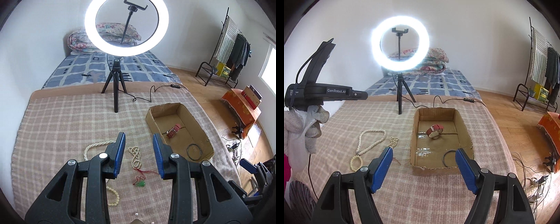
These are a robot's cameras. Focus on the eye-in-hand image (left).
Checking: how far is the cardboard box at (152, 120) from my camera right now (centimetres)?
~35.2 centimetres.

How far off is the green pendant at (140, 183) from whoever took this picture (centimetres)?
~24.8 centimetres.

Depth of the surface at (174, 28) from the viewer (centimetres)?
~127.5 centimetres.

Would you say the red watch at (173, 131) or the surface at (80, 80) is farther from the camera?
The surface at (80, 80).

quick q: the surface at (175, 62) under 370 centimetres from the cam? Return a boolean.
True

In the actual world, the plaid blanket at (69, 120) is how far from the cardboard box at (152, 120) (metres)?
~0.310 metres.

